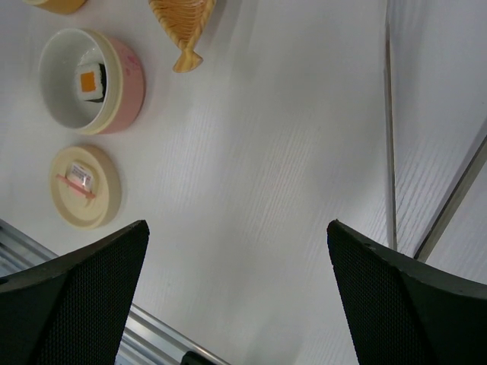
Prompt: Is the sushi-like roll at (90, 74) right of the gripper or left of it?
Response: With respect to the fingers, the sushi-like roll at (90, 74) is located on the left.

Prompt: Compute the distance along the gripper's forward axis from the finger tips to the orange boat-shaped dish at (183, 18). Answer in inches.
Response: The forward distance from the fingertips along the gripper's axis to the orange boat-shaped dish at (183, 18) is 9.5 in.

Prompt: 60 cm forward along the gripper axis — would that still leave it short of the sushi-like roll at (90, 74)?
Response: no

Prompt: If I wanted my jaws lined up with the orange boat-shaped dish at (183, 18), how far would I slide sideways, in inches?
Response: To be in line with the orange boat-shaped dish at (183, 18), the fingertips should slide 2.2 in to the left.

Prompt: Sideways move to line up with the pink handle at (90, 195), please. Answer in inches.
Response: The left/right displacement of the pink handle at (90, 195) relative to the tool tip is 7.8 in to the left.

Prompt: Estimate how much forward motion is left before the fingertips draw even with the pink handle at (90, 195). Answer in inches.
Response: The fingertips would draw even with the pink handle at (90, 195) after a forward move of 6.3 in.

